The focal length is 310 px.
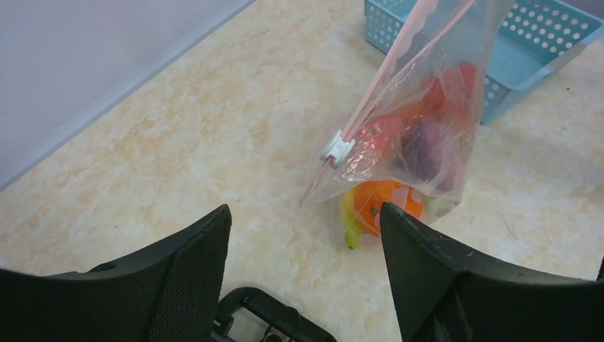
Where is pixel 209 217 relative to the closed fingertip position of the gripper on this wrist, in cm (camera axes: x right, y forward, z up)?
(-3.9, -2.7, 0.1)

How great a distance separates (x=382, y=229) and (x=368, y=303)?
0.232 m

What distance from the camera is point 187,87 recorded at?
0.540m

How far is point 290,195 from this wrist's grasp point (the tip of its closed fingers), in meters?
0.269

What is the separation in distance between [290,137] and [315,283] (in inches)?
8.50

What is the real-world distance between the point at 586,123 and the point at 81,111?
31.44 inches

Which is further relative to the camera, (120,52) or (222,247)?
(120,52)

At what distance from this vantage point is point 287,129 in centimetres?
47.6

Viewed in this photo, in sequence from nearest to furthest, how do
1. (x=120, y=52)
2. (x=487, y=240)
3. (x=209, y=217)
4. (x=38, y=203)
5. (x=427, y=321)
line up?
(x=427, y=321) < (x=209, y=217) < (x=487, y=240) < (x=38, y=203) < (x=120, y=52)

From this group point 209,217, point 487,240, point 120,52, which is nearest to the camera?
point 209,217

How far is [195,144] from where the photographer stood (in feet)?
1.555

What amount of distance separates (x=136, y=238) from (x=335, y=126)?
0.318 metres

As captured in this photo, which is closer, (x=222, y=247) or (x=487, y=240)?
(x=222, y=247)

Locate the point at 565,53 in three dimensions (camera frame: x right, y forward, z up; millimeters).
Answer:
(342, 402, 156)

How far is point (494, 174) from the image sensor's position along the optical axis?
41.3 cm

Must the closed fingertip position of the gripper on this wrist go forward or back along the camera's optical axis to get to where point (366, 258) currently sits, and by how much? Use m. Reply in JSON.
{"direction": "forward", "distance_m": 0.219}

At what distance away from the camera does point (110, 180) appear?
45.0 centimetres

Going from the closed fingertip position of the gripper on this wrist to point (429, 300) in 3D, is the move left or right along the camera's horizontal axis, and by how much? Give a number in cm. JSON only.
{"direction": "right", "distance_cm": 3.6}

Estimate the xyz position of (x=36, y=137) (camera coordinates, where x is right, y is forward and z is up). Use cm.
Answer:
(-43.1, 48.5, 5.3)

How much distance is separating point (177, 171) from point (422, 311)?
16.61 inches

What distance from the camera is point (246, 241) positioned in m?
0.389

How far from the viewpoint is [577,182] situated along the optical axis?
399mm

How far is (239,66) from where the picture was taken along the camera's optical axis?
558 mm

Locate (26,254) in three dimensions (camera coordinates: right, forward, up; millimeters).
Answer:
(-368, 399, -109)

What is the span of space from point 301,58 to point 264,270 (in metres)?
0.379

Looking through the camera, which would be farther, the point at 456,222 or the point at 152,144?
the point at 152,144

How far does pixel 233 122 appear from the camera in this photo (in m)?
0.491
